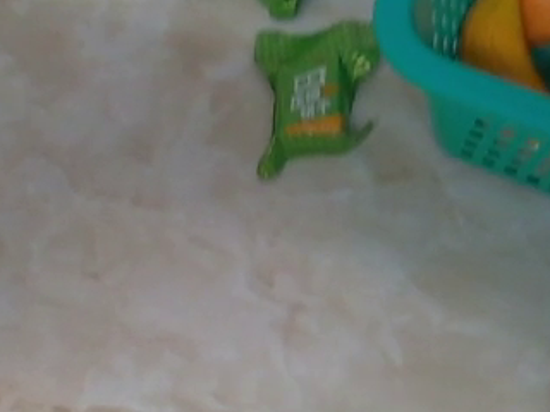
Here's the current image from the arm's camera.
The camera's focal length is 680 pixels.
The picture puts the wrappers at (317,88) at a depth of 0.35 m.
The picture puts the spot at pixel (370,48) at a depth of 0.36 m.
The picture puts the spot at pixel (203,96) at a depth of 0.37 m.
The picture puts the spot at pixel (458,225) at a depth of 0.34 m.
The picture puts the spot at pixel (66,11) at a depth of 0.40 m.
The picture puts the spot at pixel (134,64) at a depth of 0.38 m.
The wrappers at (317,88) and the spot at pixel (66,11) are 0.16 m apart.
The distance from the camera to the spot at pixel (189,182) is 0.35 m.
